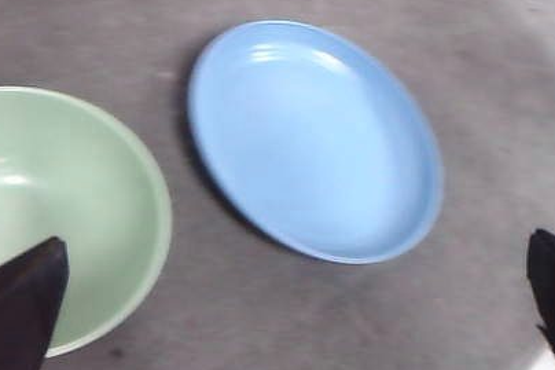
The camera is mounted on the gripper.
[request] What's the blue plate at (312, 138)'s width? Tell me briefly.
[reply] 20.2 centimetres wide.
